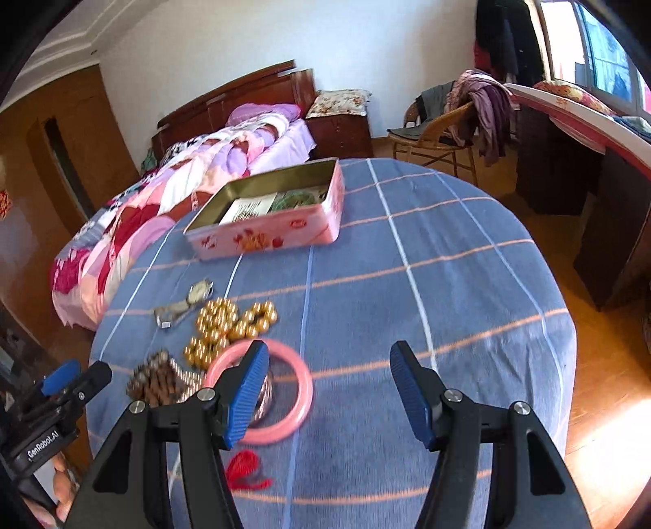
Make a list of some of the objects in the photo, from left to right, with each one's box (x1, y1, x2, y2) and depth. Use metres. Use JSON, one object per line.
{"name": "bed", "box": [50, 61, 315, 330], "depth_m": 1.496}
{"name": "bed", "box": [87, 159, 576, 529], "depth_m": 0.215}
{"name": "pink tin box", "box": [184, 158, 345, 260], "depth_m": 0.252}
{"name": "pink bangle", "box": [204, 339, 313, 445], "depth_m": 0.132}
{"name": "purple pillow", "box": [225, 103, 301, 127], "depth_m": 1.707}
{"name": "red yarn", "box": [225, 450, 273, 490], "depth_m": 0.112}
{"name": "wooden nightstand", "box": [306, 114, 373, 159], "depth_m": 1.860}
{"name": "wicker chair", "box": [389, 102, 478, 186], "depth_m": 0.933}

